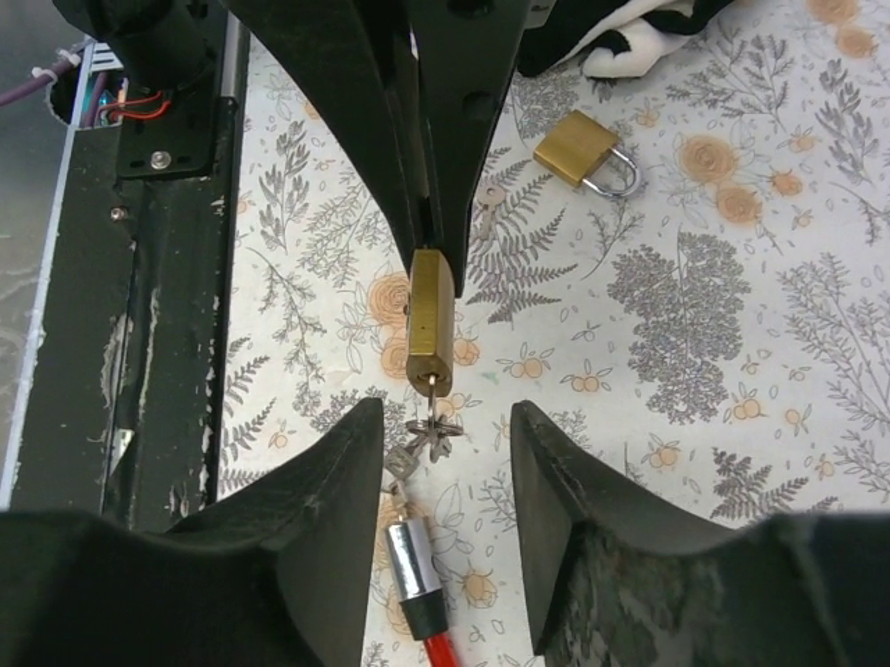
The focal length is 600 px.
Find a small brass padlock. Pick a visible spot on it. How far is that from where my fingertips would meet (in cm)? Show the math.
Where the fingertips would meet: at (447, 414), depth ~ 14.9 cm
Small brass padlock: at (577, 145), depth ~ 41.2 cm
Ahead = object depth - fingertip depth = 41.2 - 14.9 = 26.3 cm
Right of the fingertips ~ 8.8 cm
Down from the fingertips ~ -15.2 cm
Distance = sqrt(ahead**2 + right**2 + down**2) = sqrt(26.3**2 + 8.8**2 + (-15.2)**2) = 31.6 cm
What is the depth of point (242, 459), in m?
0.37
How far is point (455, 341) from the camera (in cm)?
38.5
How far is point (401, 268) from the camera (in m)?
0.41
